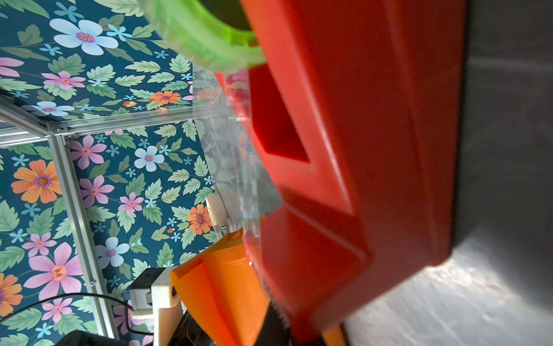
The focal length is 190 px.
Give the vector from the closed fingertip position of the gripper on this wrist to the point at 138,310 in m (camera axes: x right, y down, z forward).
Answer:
(-0.166, 0.099, 0.123)

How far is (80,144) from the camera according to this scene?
2.079ft

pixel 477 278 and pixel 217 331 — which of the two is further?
pixel 217 331

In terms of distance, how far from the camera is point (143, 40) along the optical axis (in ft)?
1.363

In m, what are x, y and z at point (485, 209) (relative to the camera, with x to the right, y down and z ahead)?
(0.066, 0.013, 0.063)

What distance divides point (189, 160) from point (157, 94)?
248mm

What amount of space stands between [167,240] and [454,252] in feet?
2.715

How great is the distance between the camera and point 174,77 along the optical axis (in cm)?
56.1

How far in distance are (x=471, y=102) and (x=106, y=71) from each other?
0.665 meters

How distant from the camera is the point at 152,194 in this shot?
70.1cm

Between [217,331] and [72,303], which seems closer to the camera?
[217,331]

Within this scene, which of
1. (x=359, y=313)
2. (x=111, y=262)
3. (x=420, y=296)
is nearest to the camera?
(x=420, y=296)

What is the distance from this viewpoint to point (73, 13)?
329 millimetres

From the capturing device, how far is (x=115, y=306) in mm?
621

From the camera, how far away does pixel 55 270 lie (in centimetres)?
56.8

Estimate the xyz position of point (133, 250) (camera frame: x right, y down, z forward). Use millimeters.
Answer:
(-516, 260, 659)

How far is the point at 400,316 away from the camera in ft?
0.347

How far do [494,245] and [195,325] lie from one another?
0.306m

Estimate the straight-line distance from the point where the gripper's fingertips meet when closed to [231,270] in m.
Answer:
0.070

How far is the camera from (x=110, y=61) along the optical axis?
44.1 cm

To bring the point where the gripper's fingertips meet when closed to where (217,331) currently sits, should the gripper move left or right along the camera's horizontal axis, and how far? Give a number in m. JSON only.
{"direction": "left", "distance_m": 0.051}

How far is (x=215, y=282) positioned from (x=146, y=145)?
0.740 metres

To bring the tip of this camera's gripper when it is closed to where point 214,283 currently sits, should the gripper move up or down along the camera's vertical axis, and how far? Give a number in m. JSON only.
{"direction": "down", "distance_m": 0.033}

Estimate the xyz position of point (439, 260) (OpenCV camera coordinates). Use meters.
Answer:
(0.058, 0.032, 0.072)

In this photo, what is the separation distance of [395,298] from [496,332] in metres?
0.040

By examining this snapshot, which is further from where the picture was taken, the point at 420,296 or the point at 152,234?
the point at 152,234

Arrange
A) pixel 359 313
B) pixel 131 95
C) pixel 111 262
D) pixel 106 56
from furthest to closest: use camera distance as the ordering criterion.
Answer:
pixel 111 262 > pixel 131 95 > pixel 106 56 > pixel 359 313
